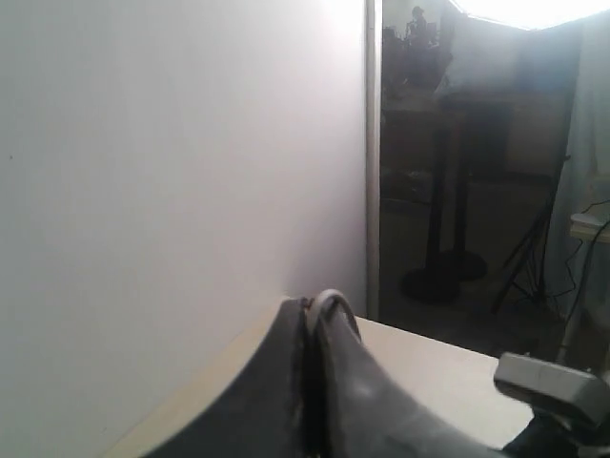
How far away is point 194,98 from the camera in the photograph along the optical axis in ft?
2.85

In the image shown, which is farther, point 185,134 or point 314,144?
point 314,144

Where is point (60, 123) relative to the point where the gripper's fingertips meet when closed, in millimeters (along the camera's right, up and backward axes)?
(-338, 148, -536)

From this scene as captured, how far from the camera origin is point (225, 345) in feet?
3.53

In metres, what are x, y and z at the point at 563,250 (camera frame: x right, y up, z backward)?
(1.274, -0.210, -2.316)

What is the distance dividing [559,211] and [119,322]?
2.17 meters

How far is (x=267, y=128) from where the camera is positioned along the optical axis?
3.533 feet

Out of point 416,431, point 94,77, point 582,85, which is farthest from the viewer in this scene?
point 582,85

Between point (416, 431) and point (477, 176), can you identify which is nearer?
point (416, 431)

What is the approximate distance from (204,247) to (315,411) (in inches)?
34.59

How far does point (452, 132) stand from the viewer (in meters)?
2.78

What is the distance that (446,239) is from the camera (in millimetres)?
3048

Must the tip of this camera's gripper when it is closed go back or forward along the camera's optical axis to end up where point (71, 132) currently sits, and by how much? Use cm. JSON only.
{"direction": "forward", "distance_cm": 55.4}

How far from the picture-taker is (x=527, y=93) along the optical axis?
8.158 feet

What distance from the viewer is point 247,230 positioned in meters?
1.08

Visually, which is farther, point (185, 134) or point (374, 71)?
point (374, 71)

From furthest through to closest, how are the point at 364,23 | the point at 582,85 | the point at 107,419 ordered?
the point at 582,85 > the point at 364,23 > the point at 107,419

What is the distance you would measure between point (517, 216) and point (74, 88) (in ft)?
8.41

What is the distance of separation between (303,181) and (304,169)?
3.4 centimetres

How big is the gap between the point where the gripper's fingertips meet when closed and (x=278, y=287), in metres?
1.14

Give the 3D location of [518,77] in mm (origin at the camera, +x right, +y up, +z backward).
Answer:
(1145, 690, -2524)

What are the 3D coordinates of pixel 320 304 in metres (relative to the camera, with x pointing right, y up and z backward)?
(0.004, -0.023, -0.110)

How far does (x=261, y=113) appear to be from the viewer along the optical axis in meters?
1.05

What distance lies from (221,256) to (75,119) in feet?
1.42

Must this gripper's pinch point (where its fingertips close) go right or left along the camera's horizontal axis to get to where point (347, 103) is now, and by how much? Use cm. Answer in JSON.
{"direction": "right", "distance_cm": 13.1}

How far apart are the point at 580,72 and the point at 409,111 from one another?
3.815ft

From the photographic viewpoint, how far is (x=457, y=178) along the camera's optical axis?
287.5 cm
